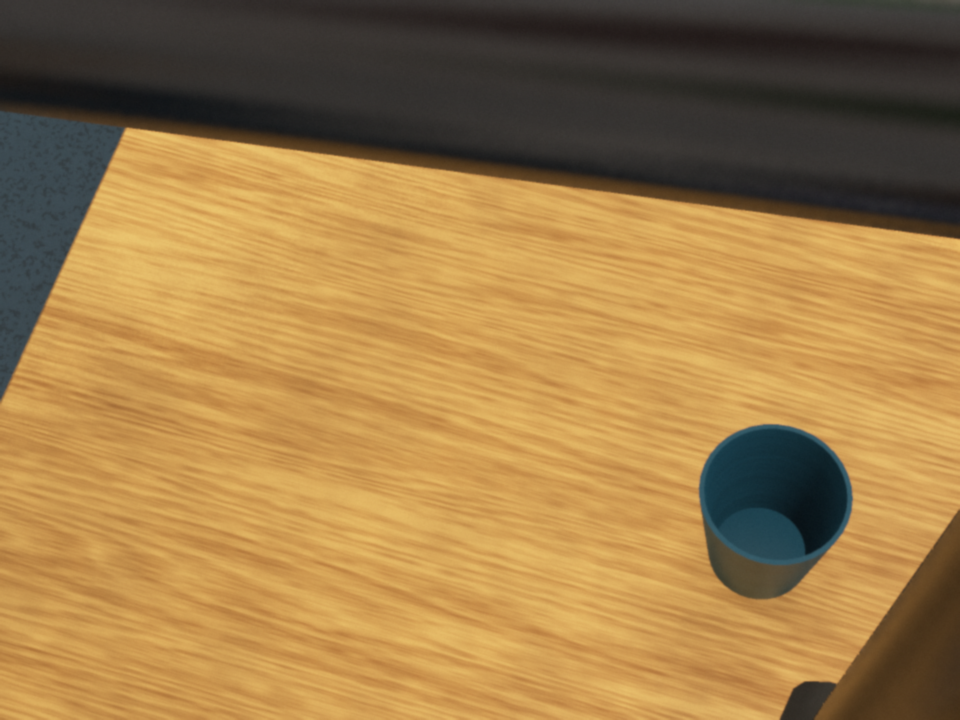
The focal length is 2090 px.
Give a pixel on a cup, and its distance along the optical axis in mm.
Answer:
[771,507], 1274 mm

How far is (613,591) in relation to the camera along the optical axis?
125.8 cm

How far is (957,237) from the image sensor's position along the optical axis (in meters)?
0.526

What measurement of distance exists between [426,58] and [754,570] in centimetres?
67.2

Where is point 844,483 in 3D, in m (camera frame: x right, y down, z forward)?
(0.208, 0.071, 1.193)

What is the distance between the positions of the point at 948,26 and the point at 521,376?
2.706ft

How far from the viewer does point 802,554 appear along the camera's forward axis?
1263mm

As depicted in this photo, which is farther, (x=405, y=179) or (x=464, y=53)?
(x=405, y=179)

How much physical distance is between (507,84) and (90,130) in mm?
1725

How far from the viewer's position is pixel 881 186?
51.8cm

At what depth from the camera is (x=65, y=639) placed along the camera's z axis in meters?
1.247

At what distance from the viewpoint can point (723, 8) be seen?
0.538 metres

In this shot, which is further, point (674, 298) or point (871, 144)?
point (674, 298)

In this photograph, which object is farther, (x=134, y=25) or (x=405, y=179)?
(x=405, y=179)

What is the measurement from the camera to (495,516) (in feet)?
4.202

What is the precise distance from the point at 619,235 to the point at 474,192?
10.1 centimetres

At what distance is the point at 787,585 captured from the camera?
4.027ft

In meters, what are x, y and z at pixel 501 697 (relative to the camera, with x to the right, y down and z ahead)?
(0.013, 0.198, 1.228)
